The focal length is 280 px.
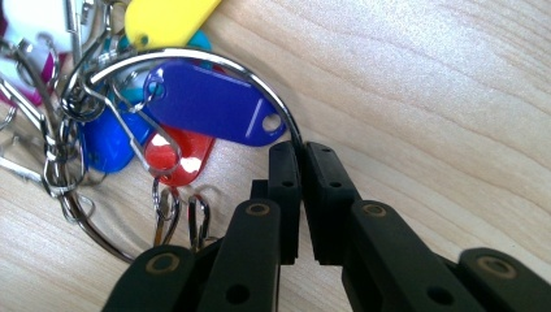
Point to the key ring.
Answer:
(196, 53)

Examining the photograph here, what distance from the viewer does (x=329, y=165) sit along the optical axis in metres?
0.079

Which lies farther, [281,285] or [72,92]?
[281,285]

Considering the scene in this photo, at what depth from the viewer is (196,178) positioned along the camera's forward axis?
109 mm

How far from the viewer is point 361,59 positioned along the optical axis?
9.6cm

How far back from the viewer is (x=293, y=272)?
121 millimetres

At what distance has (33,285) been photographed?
0.124 meters

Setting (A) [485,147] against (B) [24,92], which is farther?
(A) [485,147]

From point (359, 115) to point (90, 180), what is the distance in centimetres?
10.5

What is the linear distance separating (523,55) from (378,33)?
0.166 feet

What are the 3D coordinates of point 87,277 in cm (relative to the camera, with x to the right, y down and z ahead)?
(-8.2, 5.3, 12.3)

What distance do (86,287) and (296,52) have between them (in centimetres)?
13.4

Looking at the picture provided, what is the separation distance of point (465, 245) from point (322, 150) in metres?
0.078

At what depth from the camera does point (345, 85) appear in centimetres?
9.9

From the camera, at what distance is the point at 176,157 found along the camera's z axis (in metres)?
0.097

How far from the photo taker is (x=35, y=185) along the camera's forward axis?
0.362 ft

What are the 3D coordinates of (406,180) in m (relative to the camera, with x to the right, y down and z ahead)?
(0.051, 0.009, 0.109)
